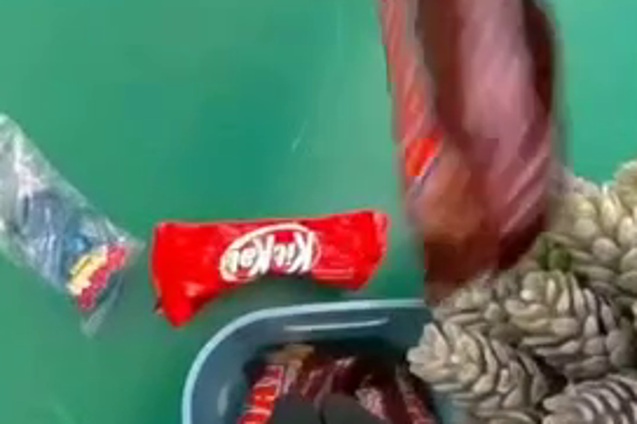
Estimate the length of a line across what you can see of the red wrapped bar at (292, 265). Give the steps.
Real size ≈ 8.1 cm
Endpoints: (150, 275), (382, 260)
Apparent size = sqrt((382 - 150)^2 + (275 - 260)^2) = 232 px
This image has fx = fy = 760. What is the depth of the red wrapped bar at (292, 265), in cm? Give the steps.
Distance from the camera = focal length * real size / apparent size = 760 * 8.1 / 232 = 26.5 cm
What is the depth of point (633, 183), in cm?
19.5
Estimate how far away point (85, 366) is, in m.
0.271
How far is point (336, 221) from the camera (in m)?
0.266
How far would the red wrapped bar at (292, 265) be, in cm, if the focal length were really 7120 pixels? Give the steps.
Distance from the camera = focal length * real size / apparent size = 7120 * 8.1 / 232 = 248.6 cm
